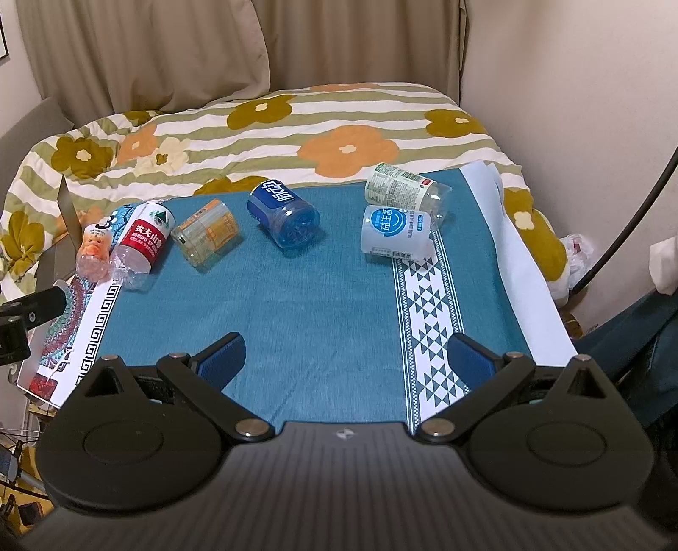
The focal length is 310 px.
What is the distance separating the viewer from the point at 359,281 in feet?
1.199

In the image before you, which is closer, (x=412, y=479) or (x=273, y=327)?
(x=412, y=479)

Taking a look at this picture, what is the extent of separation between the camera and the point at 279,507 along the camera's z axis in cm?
3.6

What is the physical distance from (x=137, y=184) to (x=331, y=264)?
0.862 meters

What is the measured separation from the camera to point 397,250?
1.146 ft

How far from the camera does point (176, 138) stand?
1.045 m

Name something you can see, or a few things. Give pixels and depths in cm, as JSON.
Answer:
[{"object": "white patterned strip", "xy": [428, 305], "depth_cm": 33.8}, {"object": "blue round label", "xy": [396, 232], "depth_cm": 34.1}, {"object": "green-label cup", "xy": [402, 186], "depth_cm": 38.6}, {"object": "teal cloth", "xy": [296, 305], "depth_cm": 35.0}, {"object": "blue cup", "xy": [284, 218], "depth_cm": 35.9}]

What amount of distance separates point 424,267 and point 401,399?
0.162m

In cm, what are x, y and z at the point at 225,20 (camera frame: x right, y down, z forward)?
(-50.0, -101.5, 97.7)

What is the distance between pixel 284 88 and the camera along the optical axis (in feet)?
4.372

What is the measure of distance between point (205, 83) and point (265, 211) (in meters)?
1.272

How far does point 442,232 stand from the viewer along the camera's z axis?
0.406m

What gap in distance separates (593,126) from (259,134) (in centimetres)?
100.8

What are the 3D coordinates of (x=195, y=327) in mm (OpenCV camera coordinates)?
(-175, 78, 337)

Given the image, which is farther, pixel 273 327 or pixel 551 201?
pixel 551 201

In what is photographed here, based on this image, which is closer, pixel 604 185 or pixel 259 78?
pixel 604 185

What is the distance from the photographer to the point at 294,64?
1.254m

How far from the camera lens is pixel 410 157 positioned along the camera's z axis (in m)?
0.831
